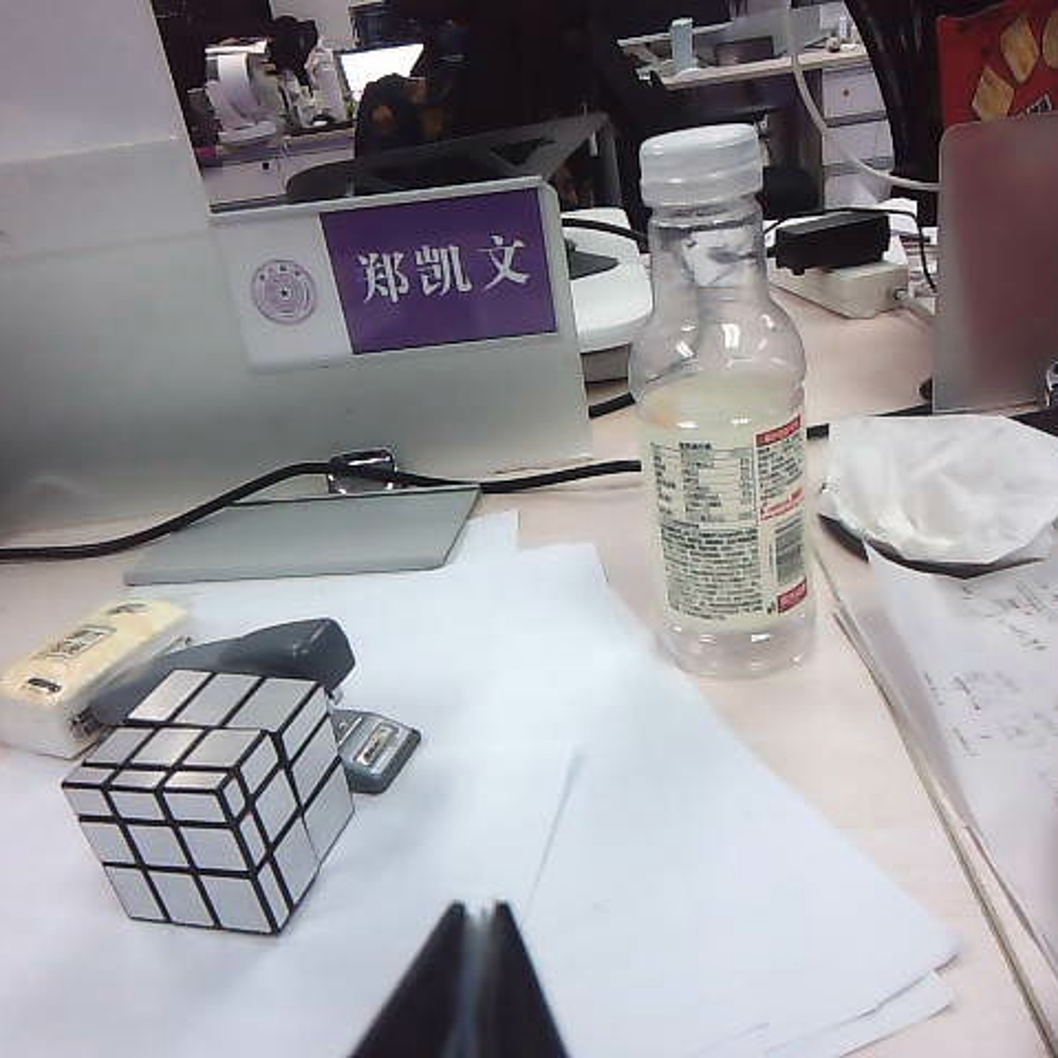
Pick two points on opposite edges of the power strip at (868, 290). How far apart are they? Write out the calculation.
Real span ≈ 9.2 cm
Opposite edges: (800, 296), (906, 287)
Span in the image = sqrt((906 - 800)^2 + (296 - 287)^2) = 106 px
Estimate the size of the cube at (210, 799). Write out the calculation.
Real span ≈ 9.3 cm
Opposite edges: (62, 785), (352, 813)
Span in the image = sqrt((352 - 62)^2 + (813 - 785)^2) = 291 px
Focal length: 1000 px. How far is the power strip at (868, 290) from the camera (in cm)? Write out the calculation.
Depth = focal length * real span / span in the image = 1000 * 9.2 / 106 = 86.8 cm
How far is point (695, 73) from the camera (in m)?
3.534
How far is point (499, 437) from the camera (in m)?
0.620
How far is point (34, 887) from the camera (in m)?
0.349
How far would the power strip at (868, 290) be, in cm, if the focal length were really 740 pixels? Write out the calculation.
Depth = focal length * real span / span in the image = 740 * 9.2 / 106 = 64.2 cm
